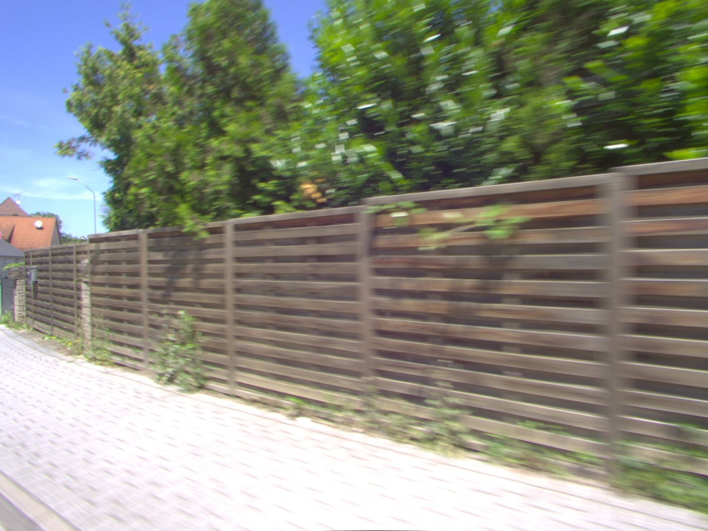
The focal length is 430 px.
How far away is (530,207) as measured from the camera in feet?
8.97

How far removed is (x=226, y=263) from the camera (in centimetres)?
464

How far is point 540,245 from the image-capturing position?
2.69 metres

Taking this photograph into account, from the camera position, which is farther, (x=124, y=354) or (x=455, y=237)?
(x=124, y=354)

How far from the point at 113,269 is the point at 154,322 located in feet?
4.12

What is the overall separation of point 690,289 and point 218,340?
165 inches

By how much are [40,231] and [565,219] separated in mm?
82324

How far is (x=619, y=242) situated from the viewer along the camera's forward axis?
7.97ft

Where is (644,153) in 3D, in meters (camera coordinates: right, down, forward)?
(2.41, -0.89, 3.50)

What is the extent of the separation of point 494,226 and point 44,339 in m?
9.60

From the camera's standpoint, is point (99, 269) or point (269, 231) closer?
point (269, 231)

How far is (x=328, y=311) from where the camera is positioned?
380cm

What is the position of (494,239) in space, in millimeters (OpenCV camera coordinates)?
(946, -165, 2869)

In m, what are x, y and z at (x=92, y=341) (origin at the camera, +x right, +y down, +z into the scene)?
(-3.99, 1.12, 6.81)

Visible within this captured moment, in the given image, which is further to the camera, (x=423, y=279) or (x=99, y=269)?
(x=99, y=269)

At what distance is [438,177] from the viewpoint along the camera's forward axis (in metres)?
4.13

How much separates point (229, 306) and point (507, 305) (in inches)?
116

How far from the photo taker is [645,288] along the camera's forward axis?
238cm

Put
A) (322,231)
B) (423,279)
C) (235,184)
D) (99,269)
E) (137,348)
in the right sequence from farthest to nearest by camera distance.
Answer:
(99,269) → (137,348) → (235,184) → (322,231) → (423,279)

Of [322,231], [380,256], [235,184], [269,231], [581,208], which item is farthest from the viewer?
[235,184]

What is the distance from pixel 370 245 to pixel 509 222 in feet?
3.70

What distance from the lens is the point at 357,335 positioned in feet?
11.9

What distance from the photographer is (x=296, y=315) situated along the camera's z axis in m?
4.08
